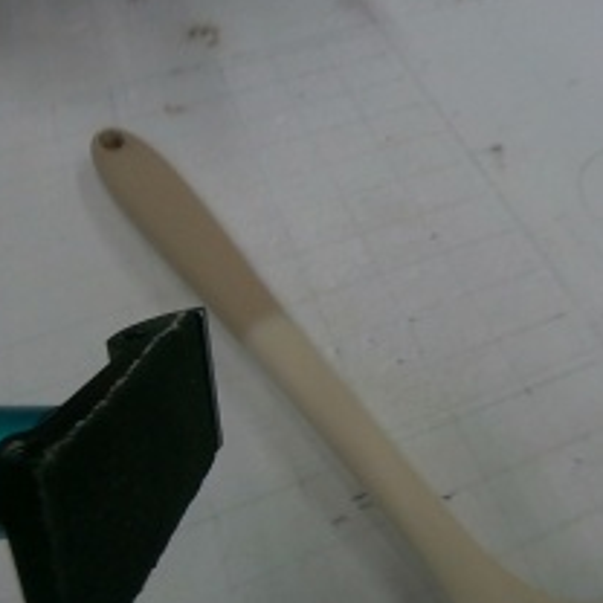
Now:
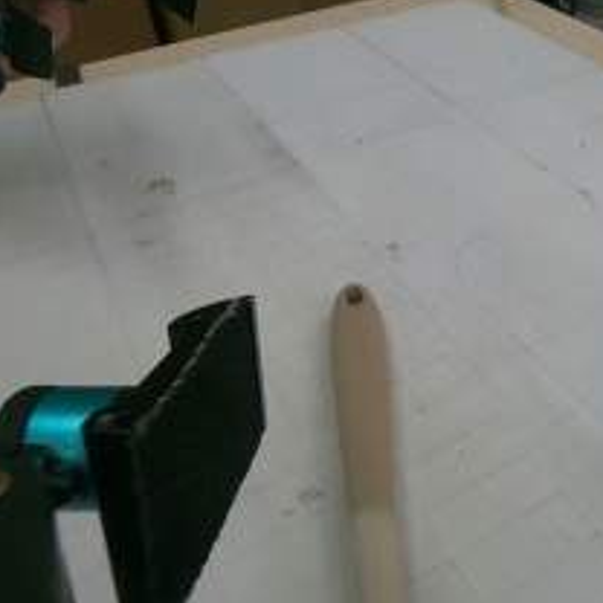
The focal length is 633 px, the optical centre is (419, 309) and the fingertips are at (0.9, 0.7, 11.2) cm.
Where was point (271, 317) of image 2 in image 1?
[328, 233]
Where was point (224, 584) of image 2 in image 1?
out of view
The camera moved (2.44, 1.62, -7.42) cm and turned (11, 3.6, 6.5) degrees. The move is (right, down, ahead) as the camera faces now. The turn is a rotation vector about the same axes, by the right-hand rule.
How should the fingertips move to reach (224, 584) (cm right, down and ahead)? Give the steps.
Match in image 1: out of view, so can't triangulate
Depth ≈ 21.0 cm
Right of the camera = (x − centre x) × depth / focal length = (224 − 419) × 21.0 / 633 = -6.5 cm
Down from the camera = (y − centre y) × depth / focal length = (584 − 309) × 21.0 / 633 = 9.1 cm
Offset = (right, down, depth) − fingertips = (-6.5, 9.1, 21.0) − (0.9, 0.7, 11.2) = (-7.4, 8.4, 9.8) cm
Would closing now pinch that exact spot? no
